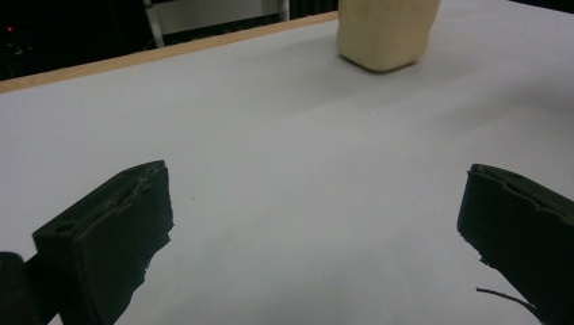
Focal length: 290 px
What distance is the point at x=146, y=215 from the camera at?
About 3.0 inches.
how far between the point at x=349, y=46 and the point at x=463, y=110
roughly 5.3 inches
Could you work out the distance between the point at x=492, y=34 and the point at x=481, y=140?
Estimated: 10.4 inches.
